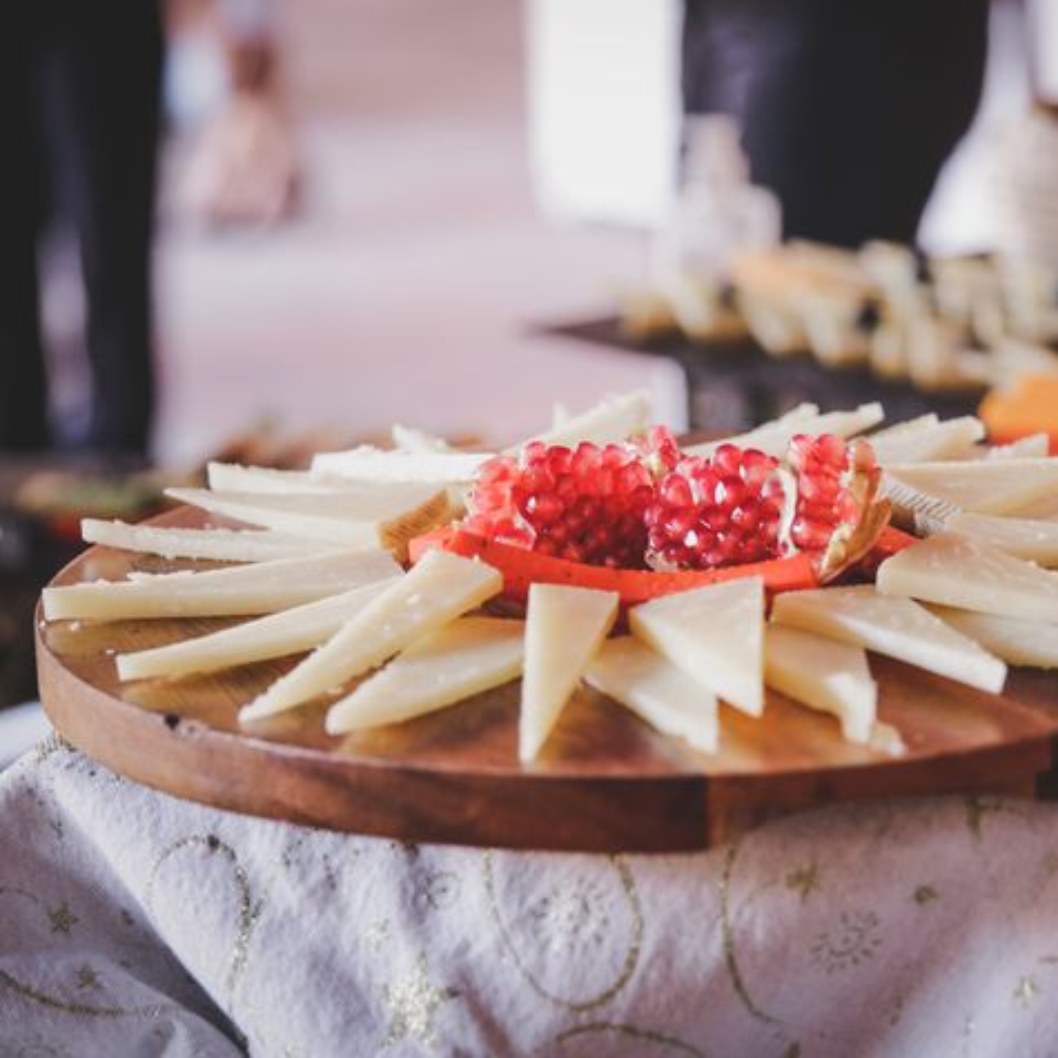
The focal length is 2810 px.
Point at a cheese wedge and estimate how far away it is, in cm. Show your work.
Position in the image: (221, 586)
Endpoints: (47, 609), (399, 569)
Span in the image = √((399 - 47)² + (609 - 569)²) = 354 px
Physical span ≈ 10.5 cm
Distance = focal length · physical span / span in the image = 2810 · 10.5 / 354 = 83.3 cm
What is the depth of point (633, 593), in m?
0.82
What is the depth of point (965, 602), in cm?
80.0
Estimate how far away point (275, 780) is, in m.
0.76
